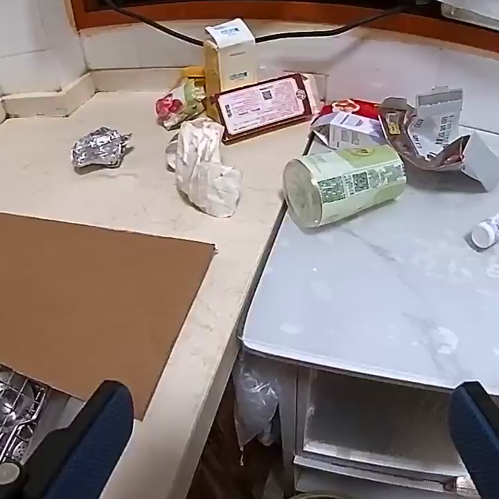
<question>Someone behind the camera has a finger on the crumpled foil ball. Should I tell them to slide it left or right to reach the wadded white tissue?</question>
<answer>right</answer>
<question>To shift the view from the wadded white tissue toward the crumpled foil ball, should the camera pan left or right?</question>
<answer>left</answer>
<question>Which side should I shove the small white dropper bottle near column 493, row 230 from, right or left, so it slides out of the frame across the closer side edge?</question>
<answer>left</answer>
